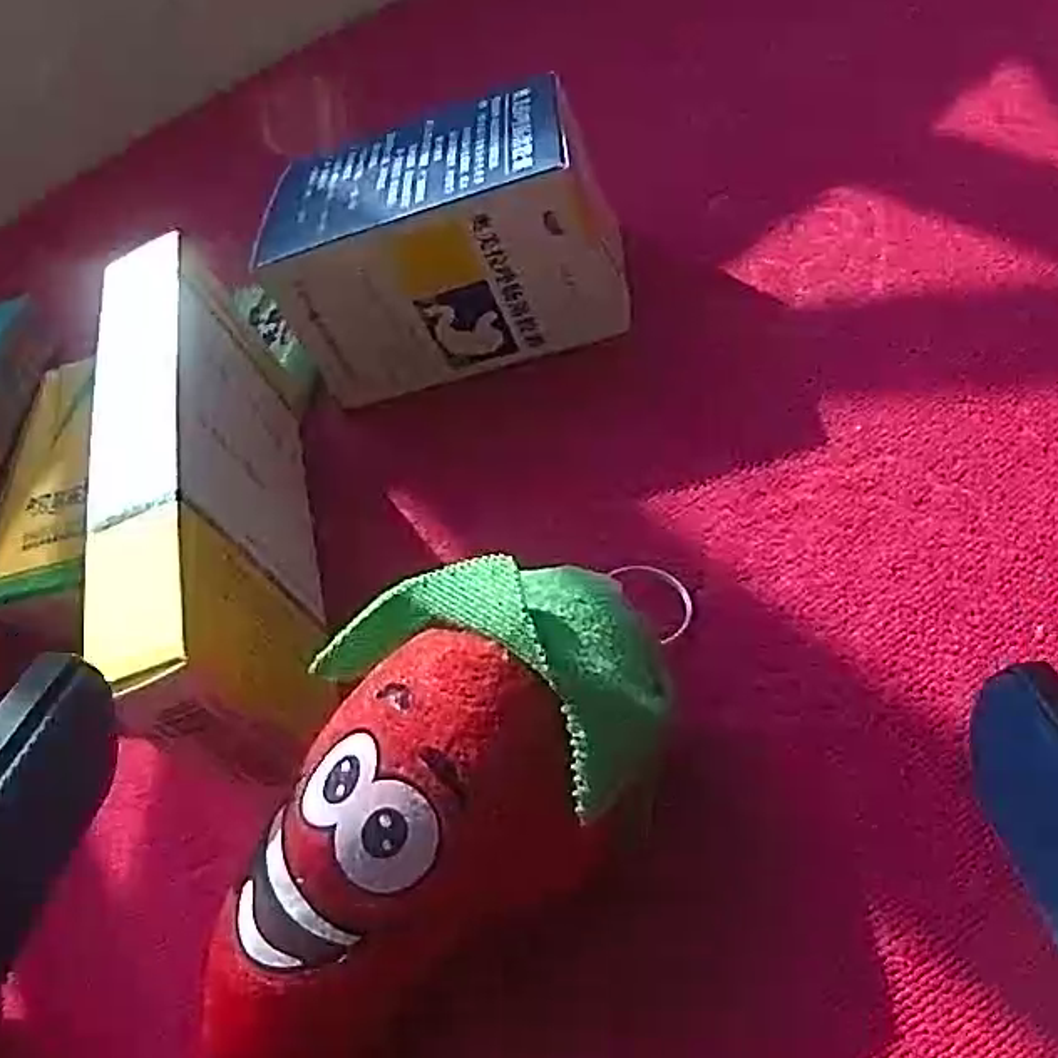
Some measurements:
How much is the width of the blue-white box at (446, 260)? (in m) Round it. Roughly 0.08m
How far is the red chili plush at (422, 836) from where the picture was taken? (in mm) Roughly 131mm
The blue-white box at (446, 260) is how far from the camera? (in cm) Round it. Roughly 24cm
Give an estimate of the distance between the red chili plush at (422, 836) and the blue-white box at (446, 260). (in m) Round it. Roughly 0.14m
